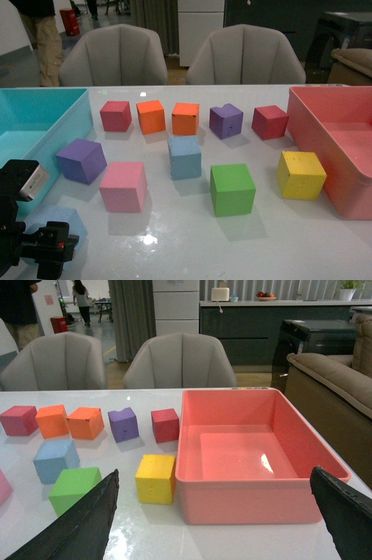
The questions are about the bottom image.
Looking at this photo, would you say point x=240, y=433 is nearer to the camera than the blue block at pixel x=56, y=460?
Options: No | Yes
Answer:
No
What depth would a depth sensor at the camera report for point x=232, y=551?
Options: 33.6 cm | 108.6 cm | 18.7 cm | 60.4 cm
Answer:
33.6 cm
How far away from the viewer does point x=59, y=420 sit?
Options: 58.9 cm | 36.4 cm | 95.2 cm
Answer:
58.9 cm
